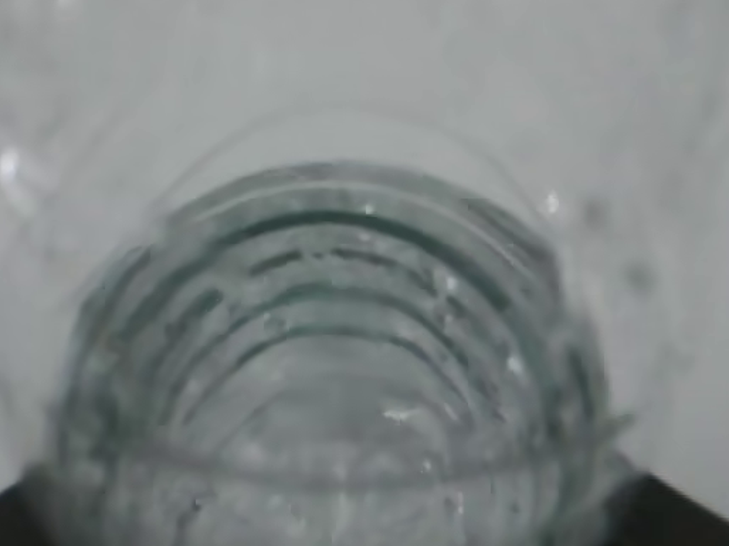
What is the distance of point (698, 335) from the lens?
0.633 feet

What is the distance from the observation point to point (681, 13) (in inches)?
12.43

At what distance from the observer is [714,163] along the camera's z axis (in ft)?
0.81

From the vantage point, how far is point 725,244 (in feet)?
0.71

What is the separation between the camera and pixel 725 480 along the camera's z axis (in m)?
0.16

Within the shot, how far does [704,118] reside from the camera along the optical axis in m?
0.27

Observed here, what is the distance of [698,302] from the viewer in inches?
7.93

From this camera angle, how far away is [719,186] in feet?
0.78
